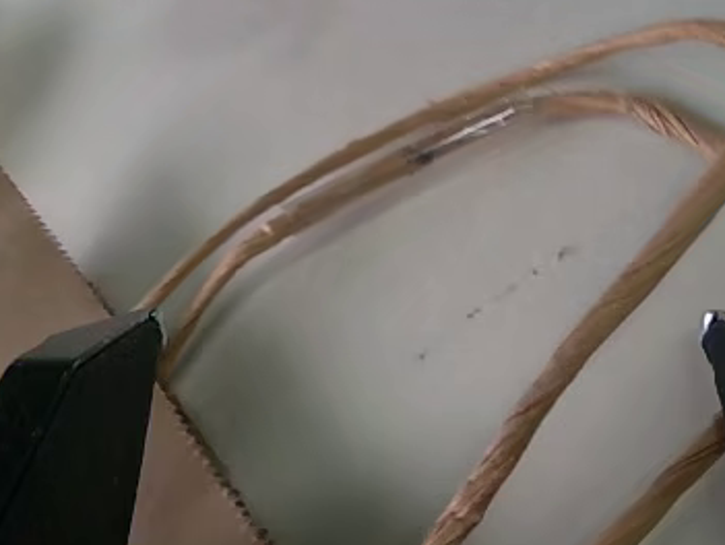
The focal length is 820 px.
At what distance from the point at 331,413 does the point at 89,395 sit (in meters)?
0.054

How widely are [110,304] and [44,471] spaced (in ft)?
0.324

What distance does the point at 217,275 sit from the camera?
15.0cm

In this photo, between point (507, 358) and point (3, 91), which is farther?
point (3, 91)

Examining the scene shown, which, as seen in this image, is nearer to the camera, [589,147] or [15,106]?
[589,147]

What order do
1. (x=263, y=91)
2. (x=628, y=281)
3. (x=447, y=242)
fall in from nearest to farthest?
(x=628, y=281) < (x=447, y=242) < (x=263, y=91)

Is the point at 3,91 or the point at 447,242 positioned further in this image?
the point at 3,91

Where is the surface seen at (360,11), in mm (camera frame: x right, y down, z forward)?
(-1, -53, 169)

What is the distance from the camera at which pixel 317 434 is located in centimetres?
12.6

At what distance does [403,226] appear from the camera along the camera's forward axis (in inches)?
5.43

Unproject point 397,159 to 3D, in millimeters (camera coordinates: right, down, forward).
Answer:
(6, -19, 143)

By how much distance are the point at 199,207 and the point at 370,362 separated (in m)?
0.055

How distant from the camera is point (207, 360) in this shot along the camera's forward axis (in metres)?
0.146

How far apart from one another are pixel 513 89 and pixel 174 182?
0.073 metres

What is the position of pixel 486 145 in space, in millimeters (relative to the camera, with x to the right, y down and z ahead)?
(20, -21, 137)

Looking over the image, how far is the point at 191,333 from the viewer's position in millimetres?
149

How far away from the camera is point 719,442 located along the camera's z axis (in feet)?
0.315

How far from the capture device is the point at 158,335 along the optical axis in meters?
0.100

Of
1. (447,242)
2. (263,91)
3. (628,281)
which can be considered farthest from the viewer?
(263,91)

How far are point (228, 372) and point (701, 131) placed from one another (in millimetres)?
84

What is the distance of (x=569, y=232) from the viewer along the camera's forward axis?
12.2cm

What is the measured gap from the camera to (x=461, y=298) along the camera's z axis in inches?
4.98

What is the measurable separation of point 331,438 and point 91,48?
0.141 m
